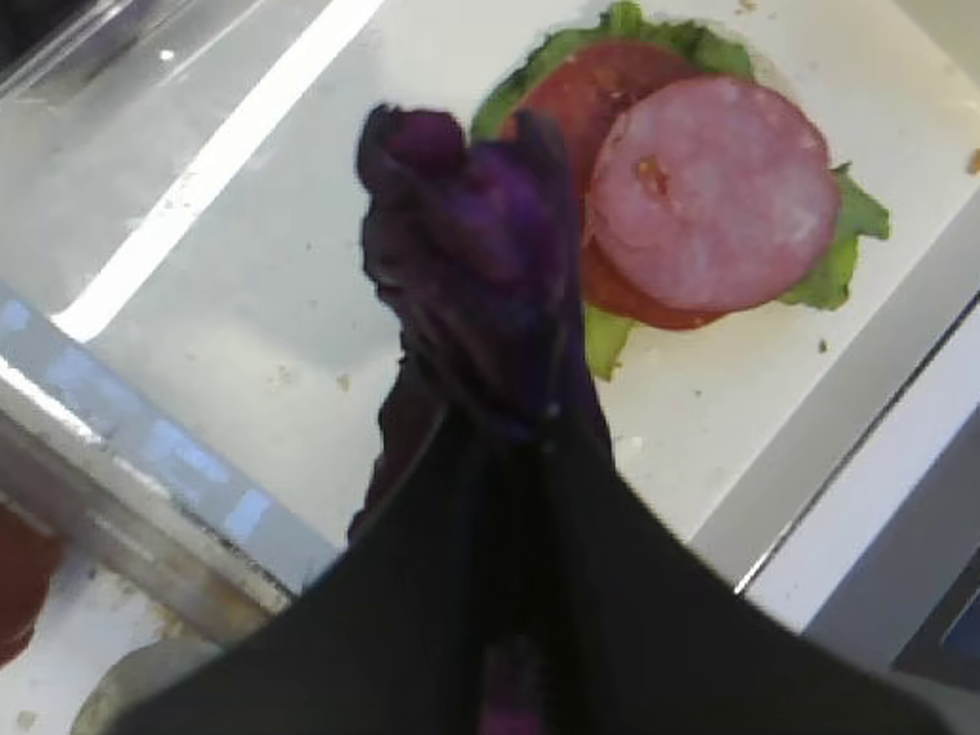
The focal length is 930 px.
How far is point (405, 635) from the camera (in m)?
0.068
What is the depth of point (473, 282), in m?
0.106
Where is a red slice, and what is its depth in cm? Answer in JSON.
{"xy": [713, 196], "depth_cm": 23.9}
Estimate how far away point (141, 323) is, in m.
0.260
